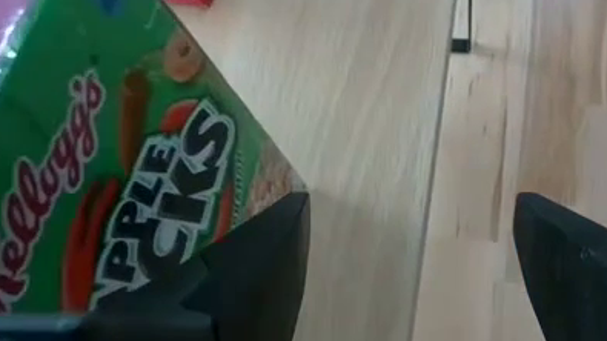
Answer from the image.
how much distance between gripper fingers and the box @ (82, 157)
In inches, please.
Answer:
2.6 inches
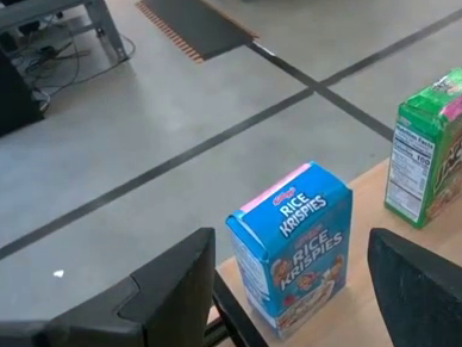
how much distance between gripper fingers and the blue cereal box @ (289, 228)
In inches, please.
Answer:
4.5 inches
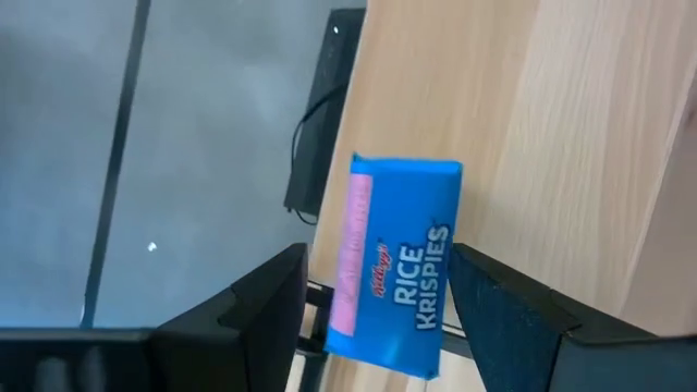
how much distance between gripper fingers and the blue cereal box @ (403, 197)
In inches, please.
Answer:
0.8 inches
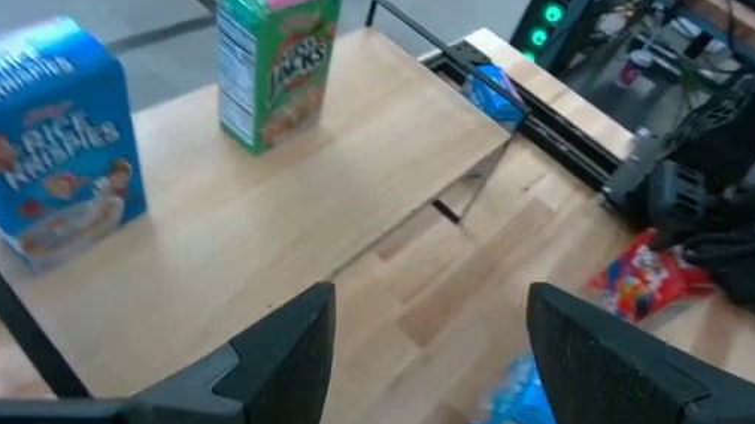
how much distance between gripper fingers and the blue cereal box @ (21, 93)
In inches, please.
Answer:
8.1 inches
